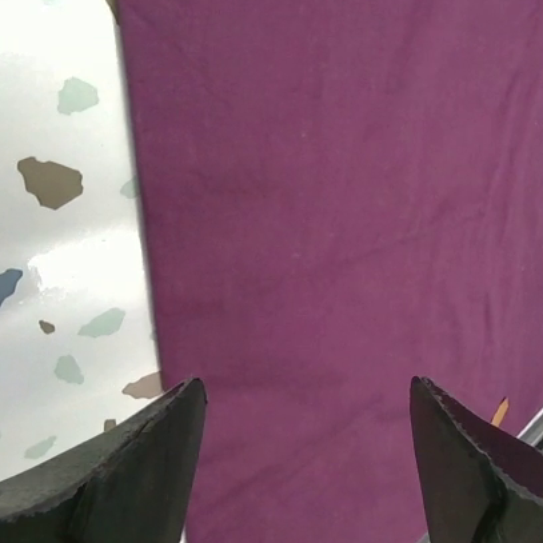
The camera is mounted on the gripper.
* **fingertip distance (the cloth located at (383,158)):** 162 mm
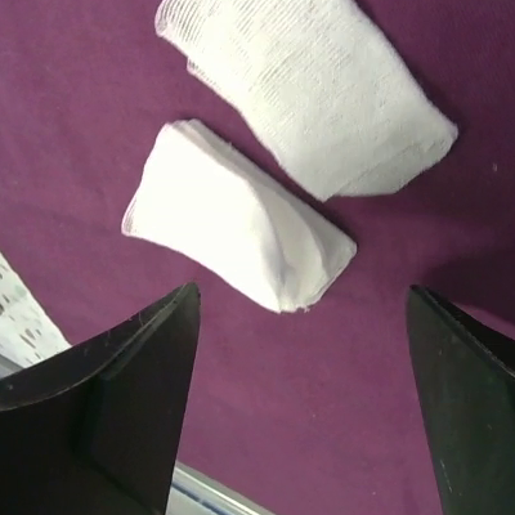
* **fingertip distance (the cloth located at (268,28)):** 74 mm
